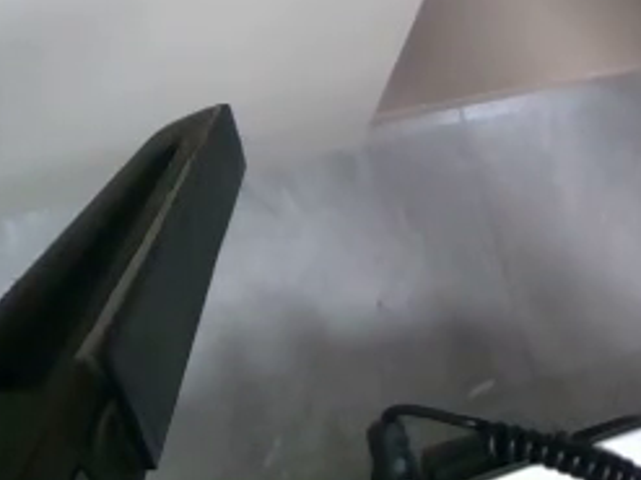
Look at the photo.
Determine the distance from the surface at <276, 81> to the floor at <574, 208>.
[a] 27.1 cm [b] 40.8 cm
[b] 40.8 cm
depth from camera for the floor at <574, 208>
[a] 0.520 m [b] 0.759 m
[b] 0.759 m
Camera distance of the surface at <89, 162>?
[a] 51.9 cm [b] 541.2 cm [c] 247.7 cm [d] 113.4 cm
[a] 51.9 cm
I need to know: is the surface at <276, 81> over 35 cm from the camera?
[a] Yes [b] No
[a] Yes
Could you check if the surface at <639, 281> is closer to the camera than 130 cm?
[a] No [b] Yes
[b] Yes
